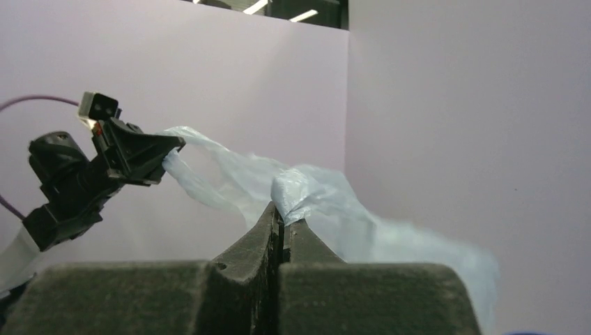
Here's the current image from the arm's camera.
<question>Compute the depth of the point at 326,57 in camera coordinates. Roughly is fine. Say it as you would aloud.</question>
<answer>one hundred two centimetres</answer>
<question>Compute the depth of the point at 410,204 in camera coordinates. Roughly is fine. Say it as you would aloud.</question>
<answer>eighty-nine centimetres</answer>
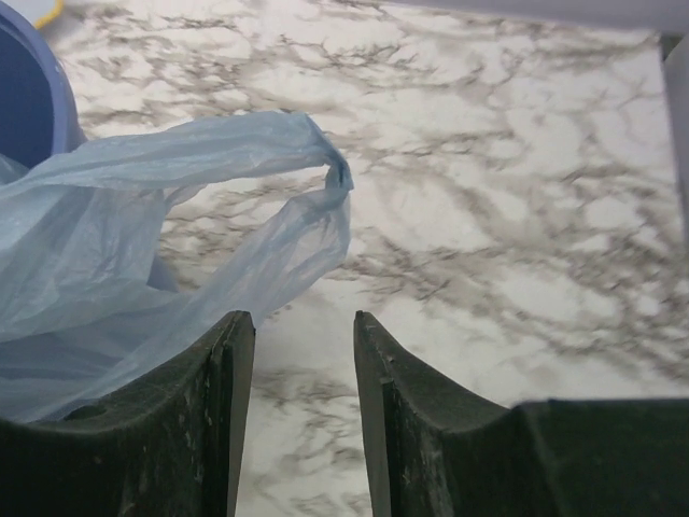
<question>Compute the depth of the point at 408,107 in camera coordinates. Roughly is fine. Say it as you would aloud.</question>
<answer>fifty-four centimetres</answer>
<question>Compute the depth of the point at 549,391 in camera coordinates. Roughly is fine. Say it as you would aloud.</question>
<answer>forty-one centimetres</answer>
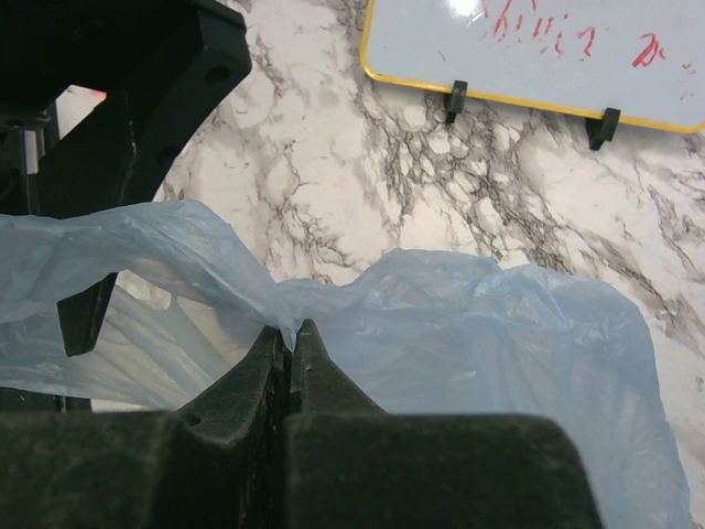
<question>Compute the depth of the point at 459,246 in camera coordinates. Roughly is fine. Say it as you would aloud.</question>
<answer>forty-three centimetres</answer>
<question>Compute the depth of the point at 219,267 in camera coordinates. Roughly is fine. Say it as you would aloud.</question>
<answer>fifteen centimetres</answer>
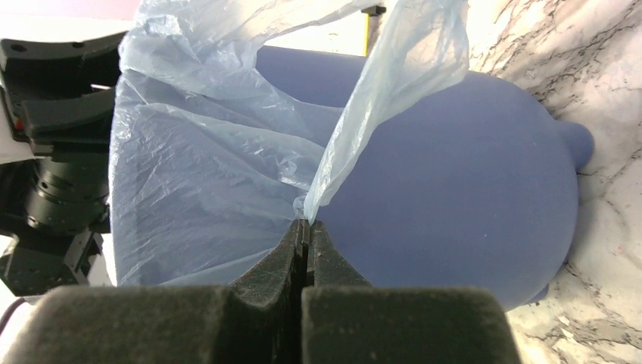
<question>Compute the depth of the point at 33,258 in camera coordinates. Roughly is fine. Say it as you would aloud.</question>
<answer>twenty-eight centimetres</answer>
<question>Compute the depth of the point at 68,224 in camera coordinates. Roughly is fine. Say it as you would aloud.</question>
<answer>twenty-seven centimetres</answer>
